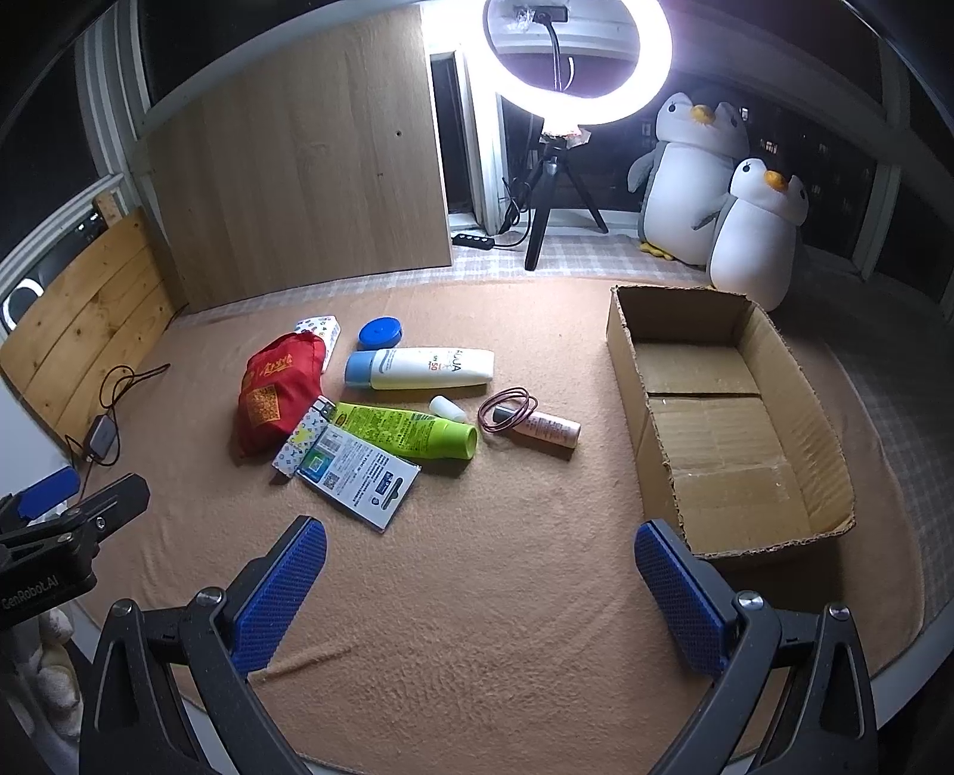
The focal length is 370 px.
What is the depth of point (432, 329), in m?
0.41
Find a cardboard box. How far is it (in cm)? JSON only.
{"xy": [782, 382], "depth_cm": 25.7}
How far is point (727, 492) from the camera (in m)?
0.24
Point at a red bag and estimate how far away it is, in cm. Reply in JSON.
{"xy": [275, 388], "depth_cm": 30.8}
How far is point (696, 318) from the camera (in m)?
0.33
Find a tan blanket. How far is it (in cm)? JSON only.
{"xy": [477, 597], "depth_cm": 22.5}
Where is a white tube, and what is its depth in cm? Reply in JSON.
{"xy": [426, 366], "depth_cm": 33.2}
